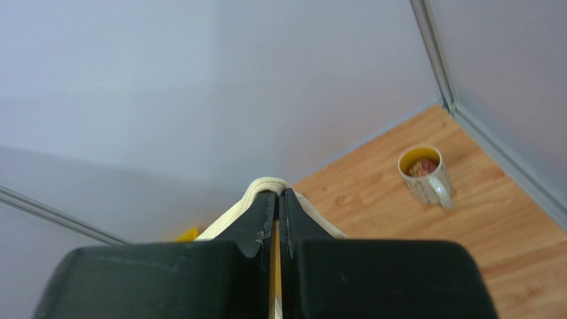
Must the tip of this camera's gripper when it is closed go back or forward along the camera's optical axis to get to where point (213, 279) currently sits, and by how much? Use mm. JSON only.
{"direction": "back", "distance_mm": 117}

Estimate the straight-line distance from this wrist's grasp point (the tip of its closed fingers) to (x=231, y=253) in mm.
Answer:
110

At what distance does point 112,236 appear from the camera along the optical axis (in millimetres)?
1028

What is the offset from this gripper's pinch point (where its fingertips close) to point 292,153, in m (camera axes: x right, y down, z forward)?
(0.040, -0.033, 0.740)

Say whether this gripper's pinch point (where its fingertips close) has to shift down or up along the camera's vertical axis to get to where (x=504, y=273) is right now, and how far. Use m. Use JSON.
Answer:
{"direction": "down", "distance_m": 0.190}

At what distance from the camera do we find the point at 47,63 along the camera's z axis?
23.74 inches

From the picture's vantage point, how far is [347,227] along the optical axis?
0.746 meters

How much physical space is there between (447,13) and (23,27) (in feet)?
2.809

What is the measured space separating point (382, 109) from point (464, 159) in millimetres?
253

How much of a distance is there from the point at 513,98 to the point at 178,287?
697 millimetres

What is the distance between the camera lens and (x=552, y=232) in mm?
503

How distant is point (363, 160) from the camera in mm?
839

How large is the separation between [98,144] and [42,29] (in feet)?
0.963

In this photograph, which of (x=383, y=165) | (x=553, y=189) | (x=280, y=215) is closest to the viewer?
(x=280, y=215)

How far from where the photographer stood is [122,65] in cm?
62.9

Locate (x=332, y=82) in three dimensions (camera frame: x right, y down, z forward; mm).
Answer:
(135, -197, 740)

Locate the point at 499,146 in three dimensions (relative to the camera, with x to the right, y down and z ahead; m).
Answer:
(0.516, -0.028, 0.662)

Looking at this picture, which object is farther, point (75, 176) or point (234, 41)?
point (75, 176)

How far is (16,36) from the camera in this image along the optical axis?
56.2cm

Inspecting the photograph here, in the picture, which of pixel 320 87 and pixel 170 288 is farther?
pixel 320 87

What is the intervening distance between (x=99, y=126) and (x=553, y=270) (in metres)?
0.988

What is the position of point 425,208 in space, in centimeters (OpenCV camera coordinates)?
(33.7, 11.5, 65.6)

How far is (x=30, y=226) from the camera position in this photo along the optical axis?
0.848 m

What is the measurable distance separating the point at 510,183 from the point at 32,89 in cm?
105.4

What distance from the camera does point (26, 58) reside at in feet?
1.938

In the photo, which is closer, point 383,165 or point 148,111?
point 148,111

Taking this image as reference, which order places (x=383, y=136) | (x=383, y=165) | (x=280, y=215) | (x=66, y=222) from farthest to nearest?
(x=66, y=222) > (x=383, y=136) > (x=383, y=165) > (x=280, y=215)
